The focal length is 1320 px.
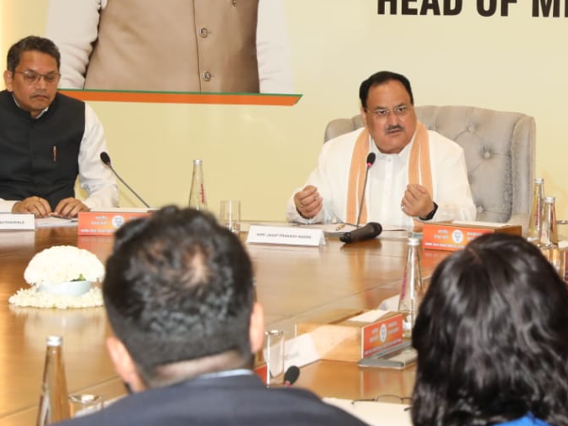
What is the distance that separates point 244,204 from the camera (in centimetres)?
650

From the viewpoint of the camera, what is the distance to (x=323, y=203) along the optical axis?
4.99 metres

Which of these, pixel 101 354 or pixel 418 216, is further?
pixel 418 216

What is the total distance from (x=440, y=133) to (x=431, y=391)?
3430 mm

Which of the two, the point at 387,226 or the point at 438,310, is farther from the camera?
the point at 387,226

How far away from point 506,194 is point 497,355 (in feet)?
10.9

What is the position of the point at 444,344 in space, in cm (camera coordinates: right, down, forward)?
(22, 18, 180)

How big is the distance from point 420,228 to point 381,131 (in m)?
0.54

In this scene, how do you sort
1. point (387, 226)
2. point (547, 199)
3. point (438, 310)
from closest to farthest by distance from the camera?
point (438, 310) < point (547, 199) < point (387, 226)

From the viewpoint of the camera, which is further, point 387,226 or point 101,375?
point 387,226

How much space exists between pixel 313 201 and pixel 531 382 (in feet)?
9.25

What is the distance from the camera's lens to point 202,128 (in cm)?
655

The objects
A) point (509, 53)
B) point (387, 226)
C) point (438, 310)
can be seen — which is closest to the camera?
point (438, 310)

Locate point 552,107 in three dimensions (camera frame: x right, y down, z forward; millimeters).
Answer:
(1235, -487, 6009)

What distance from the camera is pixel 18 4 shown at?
22.3ft

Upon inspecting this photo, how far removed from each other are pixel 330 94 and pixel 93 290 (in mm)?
3145

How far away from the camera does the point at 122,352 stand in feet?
5.06

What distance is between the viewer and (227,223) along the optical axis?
13.1 feet

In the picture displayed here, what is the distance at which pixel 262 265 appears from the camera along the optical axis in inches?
153

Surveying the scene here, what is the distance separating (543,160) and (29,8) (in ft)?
8.83

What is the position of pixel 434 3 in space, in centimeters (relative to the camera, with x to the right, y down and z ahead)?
(70, -98, 614)

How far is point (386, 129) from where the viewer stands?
4853 millimetres

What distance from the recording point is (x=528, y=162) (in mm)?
5006
